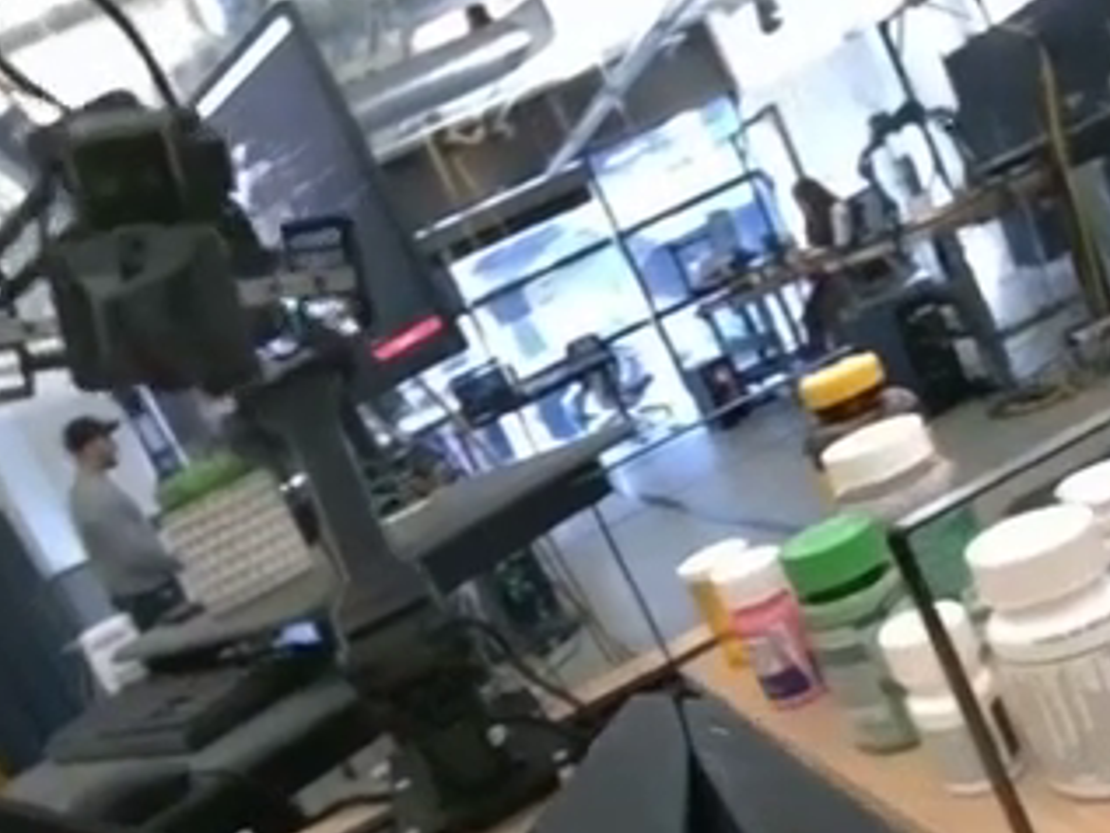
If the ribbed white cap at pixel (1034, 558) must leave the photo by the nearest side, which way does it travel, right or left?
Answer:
Right
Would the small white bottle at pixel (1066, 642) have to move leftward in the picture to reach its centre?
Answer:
Yes
